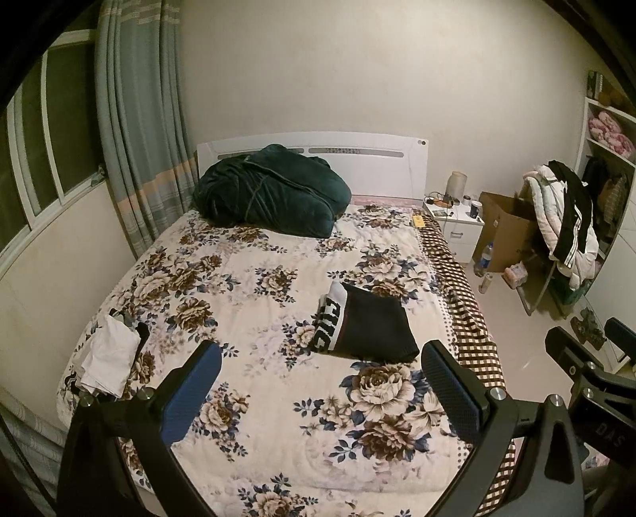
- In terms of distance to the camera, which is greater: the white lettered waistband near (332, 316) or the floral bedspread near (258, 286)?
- The floral bedspread
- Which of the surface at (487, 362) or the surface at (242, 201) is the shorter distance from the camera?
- The surface at (487, 362)
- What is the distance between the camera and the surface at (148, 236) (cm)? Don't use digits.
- One hundred thirty-six centimetres
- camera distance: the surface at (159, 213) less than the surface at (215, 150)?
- Yes
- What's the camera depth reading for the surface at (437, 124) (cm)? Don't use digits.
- One hundred forty-four centimetres
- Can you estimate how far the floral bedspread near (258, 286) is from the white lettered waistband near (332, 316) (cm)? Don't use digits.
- Thirty-eight centimetres
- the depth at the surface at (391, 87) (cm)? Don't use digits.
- One hundred thirty-three centimetres
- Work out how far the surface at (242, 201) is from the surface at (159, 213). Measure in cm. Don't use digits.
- Seventy-six centimetres
